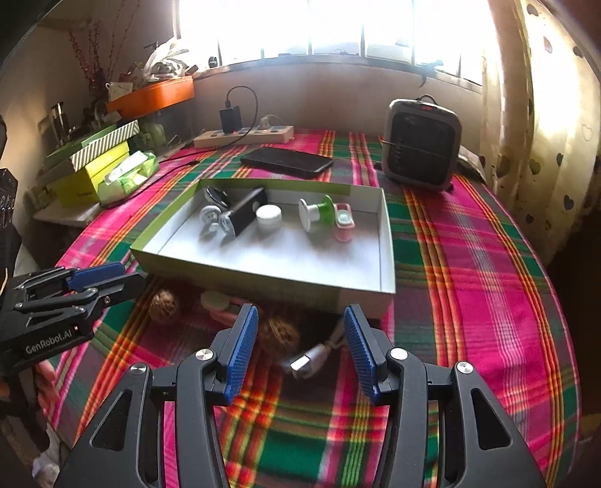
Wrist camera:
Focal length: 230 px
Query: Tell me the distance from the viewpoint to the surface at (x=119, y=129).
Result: about 36.1 cm
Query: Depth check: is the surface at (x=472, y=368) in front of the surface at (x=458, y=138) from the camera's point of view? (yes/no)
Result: yes
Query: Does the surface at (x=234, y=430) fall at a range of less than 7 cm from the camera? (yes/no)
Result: no
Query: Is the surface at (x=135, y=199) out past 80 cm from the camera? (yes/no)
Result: no
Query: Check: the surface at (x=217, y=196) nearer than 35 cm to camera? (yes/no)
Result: yes
